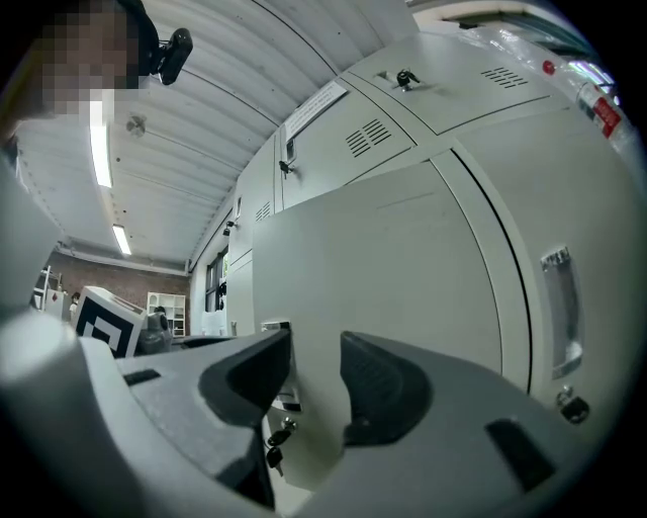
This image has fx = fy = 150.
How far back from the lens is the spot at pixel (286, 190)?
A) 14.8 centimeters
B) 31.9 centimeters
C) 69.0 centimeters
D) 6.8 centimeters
B

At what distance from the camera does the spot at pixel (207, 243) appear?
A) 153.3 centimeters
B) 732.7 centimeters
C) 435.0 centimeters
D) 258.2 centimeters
D

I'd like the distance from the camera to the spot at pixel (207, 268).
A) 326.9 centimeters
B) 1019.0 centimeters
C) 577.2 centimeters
A

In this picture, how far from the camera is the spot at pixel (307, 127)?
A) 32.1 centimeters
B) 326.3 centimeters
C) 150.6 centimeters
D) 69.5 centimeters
A

